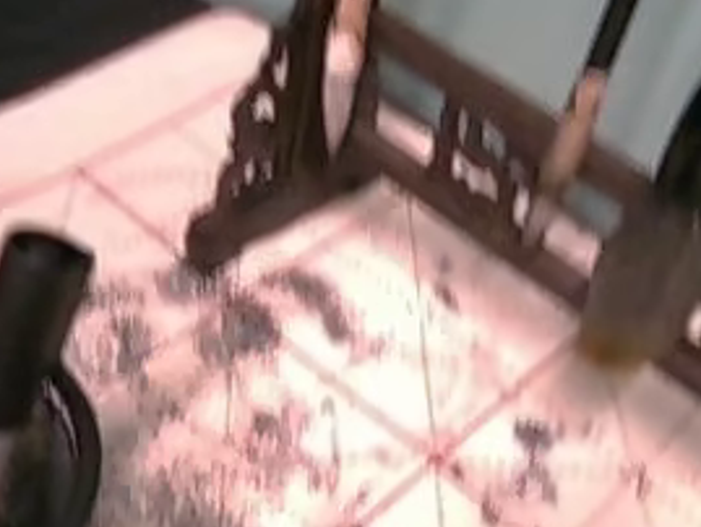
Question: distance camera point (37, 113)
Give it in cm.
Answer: It's roughly 45.2 centimetres from the lens.

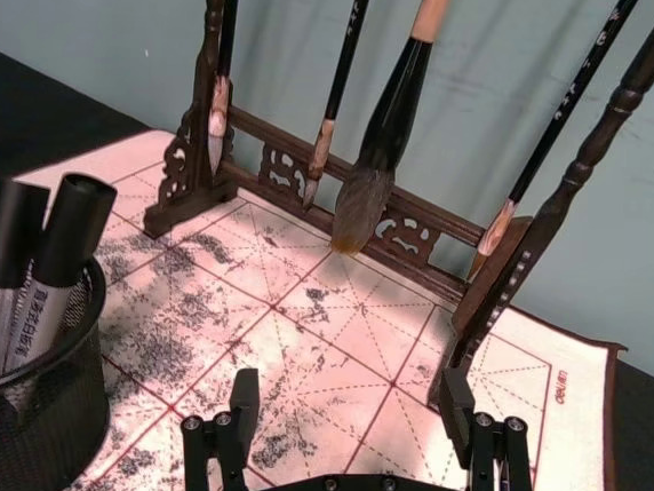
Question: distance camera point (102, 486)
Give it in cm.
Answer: It's roughly 21.6 centimetres from the lens.

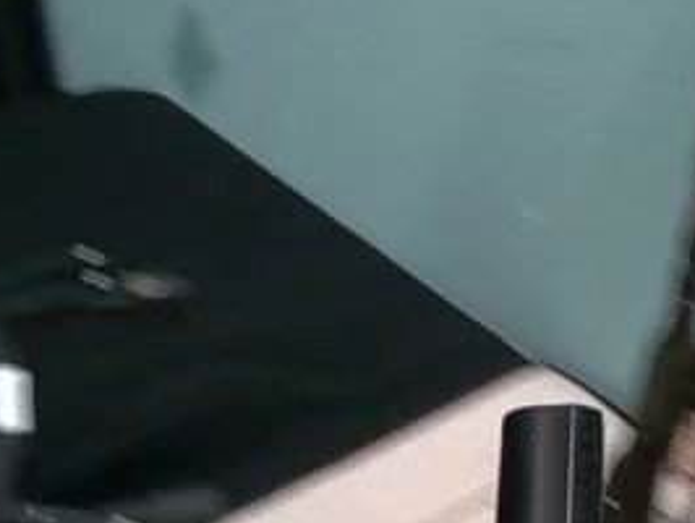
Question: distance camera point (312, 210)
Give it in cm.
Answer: It's roughly 65.7 centimetres from the lens.

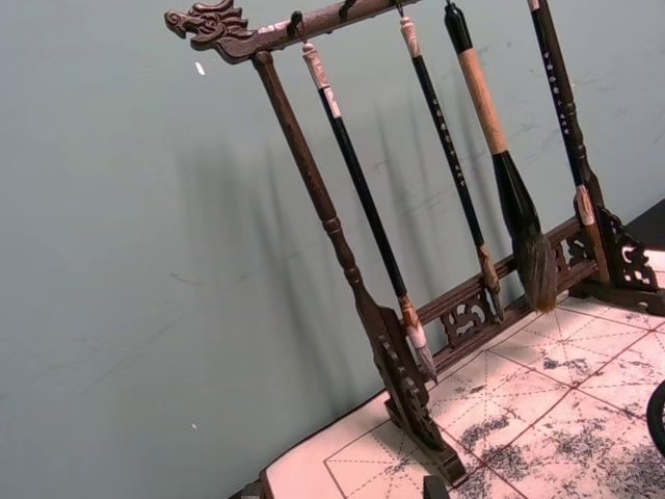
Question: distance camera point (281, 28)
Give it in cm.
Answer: It's roughly 35.3 centimetres from the lens.

